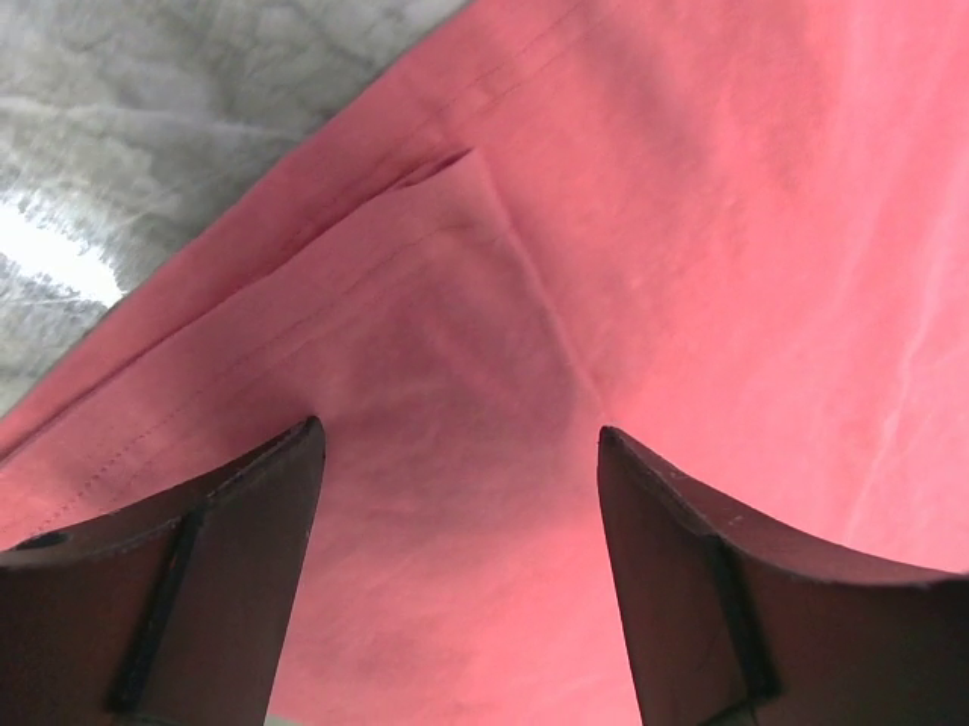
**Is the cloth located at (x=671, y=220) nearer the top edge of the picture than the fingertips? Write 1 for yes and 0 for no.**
1.

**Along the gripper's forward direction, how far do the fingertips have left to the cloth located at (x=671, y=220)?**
5.3 centimetres.

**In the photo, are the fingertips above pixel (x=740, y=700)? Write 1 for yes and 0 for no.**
1.

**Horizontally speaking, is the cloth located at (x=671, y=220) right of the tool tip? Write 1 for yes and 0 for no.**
1

